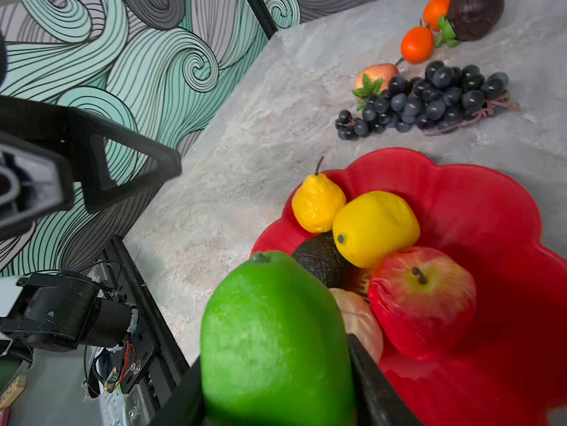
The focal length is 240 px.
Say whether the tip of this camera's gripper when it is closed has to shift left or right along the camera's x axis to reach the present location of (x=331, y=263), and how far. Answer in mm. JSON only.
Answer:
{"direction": "right", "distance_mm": 46}

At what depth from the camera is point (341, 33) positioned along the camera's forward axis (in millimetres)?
513

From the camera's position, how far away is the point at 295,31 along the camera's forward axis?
649 millimetres

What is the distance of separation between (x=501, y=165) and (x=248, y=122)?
1.485 feet

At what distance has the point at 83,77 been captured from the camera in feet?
1.692

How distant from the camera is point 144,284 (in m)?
0.452

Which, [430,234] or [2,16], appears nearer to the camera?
[430,234]

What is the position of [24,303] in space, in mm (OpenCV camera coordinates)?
(-313, 102, 290)

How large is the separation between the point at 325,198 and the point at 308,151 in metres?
0.176

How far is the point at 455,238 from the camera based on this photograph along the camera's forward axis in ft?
0.696

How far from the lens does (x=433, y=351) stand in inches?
6.31

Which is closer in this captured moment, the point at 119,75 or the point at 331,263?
the point at 331,263

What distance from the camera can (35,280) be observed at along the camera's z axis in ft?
0.991

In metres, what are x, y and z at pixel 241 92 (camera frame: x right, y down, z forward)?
(-0.114, -0.305, 0.644)

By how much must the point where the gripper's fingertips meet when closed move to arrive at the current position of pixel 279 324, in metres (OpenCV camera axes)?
(0.000, -0.023, -0.034)

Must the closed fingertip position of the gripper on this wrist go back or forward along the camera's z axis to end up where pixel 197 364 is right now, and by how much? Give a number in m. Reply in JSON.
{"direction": "back", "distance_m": 0.021}

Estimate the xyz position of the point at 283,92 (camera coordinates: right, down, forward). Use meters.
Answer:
(0.000, -0.251, 0.526)

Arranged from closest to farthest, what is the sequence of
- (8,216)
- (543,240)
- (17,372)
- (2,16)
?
1. (8,216)
2. (543,240)
3. (2,16)
4. (17,372)

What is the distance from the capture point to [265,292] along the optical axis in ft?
0.213

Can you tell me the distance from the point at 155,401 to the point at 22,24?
0.656 metres

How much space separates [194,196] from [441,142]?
1.463ft

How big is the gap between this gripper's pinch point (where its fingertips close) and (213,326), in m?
0.039

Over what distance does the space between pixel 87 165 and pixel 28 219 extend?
0.320ft

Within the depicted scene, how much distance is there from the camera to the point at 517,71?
26.6 centimetres

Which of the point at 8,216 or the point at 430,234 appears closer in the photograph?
the point at 8,216

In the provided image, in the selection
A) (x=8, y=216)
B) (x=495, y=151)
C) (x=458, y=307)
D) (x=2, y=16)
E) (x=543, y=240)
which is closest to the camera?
(x=8, y=216)
